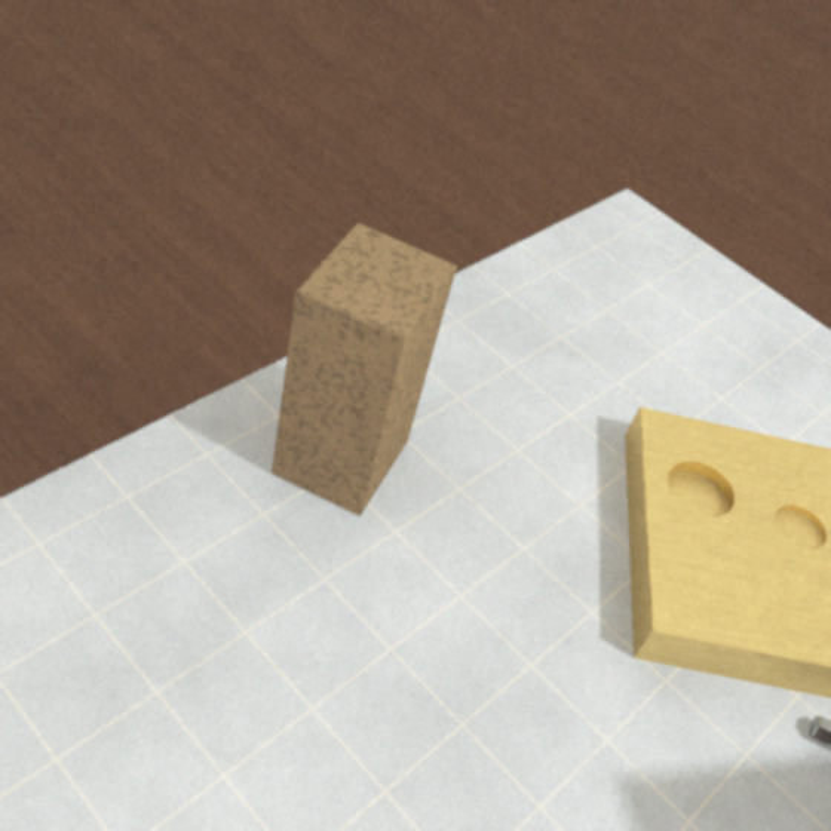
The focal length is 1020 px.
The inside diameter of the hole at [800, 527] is 23 mm.
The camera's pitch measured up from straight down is 44°.
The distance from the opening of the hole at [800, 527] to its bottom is 4 mm.
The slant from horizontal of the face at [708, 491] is 0°.
